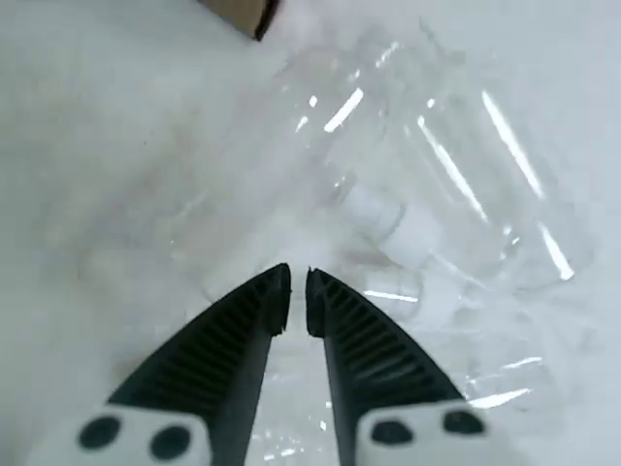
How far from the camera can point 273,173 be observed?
0.580 feet

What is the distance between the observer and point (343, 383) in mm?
92

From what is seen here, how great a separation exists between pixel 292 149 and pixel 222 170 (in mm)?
30

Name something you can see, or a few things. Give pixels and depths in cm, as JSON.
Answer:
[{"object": "loose bottles", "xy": [456, 185], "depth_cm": 20.7}]

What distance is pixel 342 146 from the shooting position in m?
0.188

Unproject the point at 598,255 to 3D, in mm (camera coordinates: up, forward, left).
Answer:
(-12, 240, -153)

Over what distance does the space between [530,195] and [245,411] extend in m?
0.186

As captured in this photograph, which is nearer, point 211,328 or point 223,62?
point 211,328

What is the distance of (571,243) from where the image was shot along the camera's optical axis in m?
0.233

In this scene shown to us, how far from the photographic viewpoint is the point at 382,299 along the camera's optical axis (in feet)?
0.613

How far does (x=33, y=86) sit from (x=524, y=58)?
0.747 feet

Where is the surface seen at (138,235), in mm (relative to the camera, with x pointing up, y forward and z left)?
(-1, 159, 65)

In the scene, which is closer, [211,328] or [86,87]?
[211,328]

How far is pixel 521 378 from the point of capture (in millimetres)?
211

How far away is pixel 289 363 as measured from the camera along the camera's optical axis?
17.4cm

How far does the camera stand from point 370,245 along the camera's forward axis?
189 millimetres

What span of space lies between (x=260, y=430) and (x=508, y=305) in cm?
12.9

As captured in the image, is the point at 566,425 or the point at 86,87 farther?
the point at 566,425
